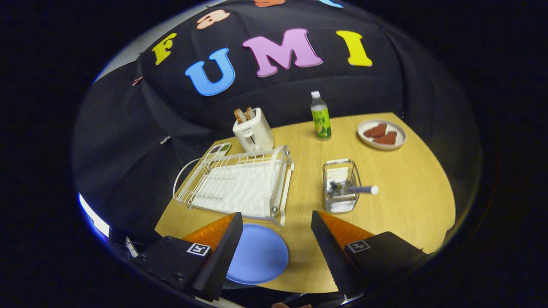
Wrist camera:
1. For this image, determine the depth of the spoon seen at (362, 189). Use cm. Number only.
19.9
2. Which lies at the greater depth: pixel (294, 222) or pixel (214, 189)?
pixel (214, 189)
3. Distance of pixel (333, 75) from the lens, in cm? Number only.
55.4
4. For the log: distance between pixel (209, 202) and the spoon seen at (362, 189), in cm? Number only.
47.0
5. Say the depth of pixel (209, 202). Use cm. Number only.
44.1
